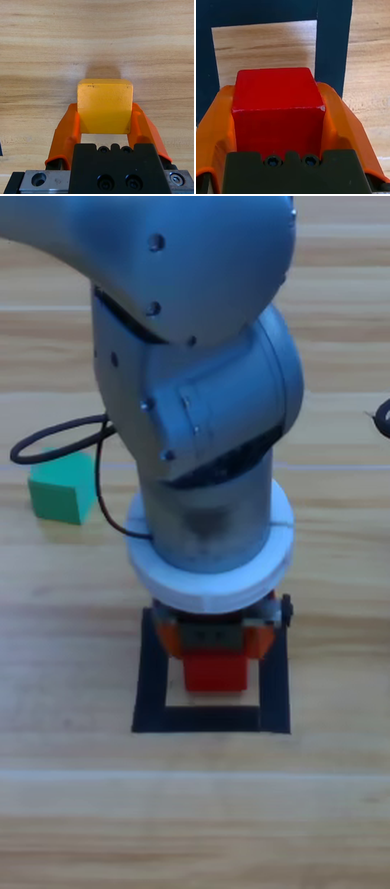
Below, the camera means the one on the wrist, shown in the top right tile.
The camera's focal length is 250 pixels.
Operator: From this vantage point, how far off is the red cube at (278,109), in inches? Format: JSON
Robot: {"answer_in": 4.3}
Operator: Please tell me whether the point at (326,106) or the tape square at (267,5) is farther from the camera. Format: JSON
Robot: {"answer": "tape square at (267,5)"}
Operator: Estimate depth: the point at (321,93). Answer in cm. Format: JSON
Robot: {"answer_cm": 12.6}
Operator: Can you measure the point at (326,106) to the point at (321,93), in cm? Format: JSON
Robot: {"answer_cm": 1.1}
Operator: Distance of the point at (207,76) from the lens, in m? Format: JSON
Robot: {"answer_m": 0.155}
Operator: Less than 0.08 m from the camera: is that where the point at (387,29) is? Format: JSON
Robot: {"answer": false}
